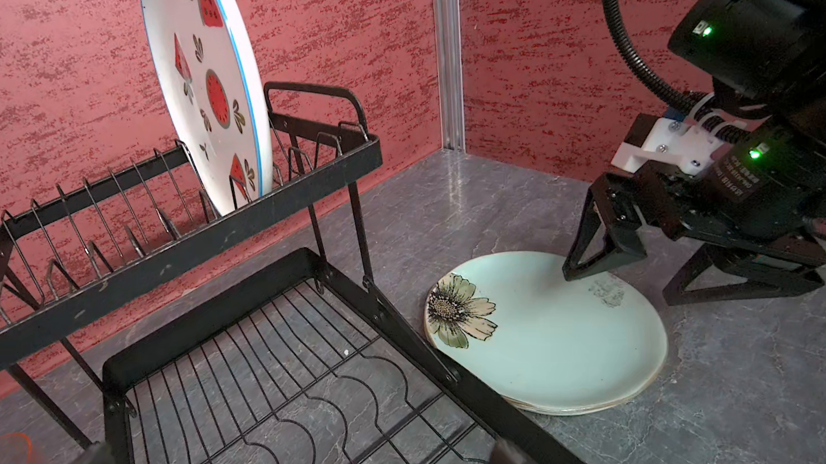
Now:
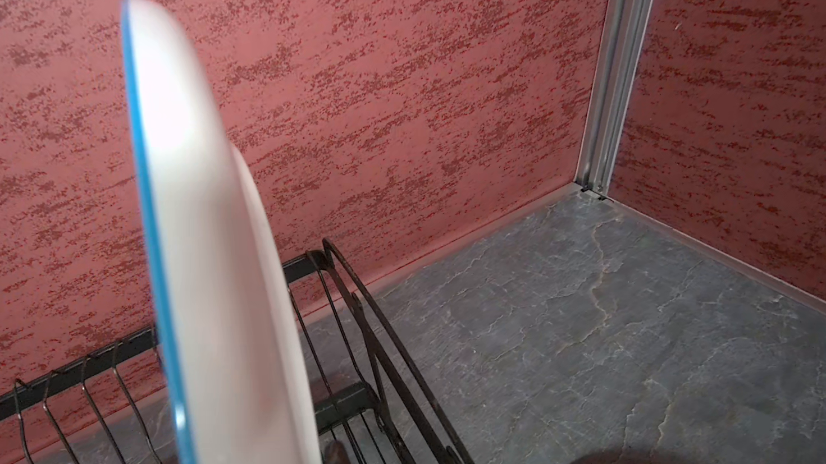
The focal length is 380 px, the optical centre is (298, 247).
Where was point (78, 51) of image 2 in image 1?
[72, 14]
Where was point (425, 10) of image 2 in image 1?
[312, 9]
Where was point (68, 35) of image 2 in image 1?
[65, 1]
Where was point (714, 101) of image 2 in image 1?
[504, 69]
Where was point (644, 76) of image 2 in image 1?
[466, 63]
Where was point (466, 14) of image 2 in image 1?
[340, 14]
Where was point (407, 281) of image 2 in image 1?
[327, 217]
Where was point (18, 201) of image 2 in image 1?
[15, 128]
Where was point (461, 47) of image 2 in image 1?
[341, 37]
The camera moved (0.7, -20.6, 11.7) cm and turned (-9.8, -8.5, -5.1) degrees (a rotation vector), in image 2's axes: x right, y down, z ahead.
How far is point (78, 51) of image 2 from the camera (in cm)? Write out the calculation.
In image 1: (72, 14)
Lens distortion: small, but non-square pixels can throw off triangulation
Depth by eye ≈ 31.9 cm
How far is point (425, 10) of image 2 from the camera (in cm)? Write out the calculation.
In image 1: (312, 9)
Lens distortion: small, but non-square pixels can throw off triangulation
Depth by eye ≈ 39.9 cm
